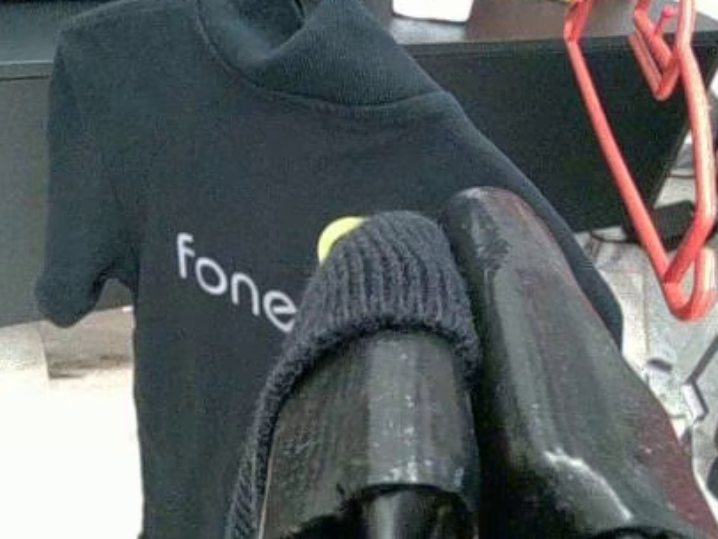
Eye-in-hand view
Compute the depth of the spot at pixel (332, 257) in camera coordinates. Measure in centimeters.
roughly 7.5 cm

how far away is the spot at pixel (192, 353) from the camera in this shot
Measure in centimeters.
roughly 50.6 cm

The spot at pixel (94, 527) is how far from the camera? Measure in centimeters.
roughly 92.2 cm

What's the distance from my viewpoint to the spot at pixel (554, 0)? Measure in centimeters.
roughly 104.0 cm

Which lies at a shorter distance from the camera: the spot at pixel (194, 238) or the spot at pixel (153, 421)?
the spot at pixel (194, 238)

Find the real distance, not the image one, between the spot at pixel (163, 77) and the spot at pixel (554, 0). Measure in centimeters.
roughly 81.1 cm

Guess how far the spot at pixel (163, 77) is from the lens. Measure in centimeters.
roughly 38.2 cm

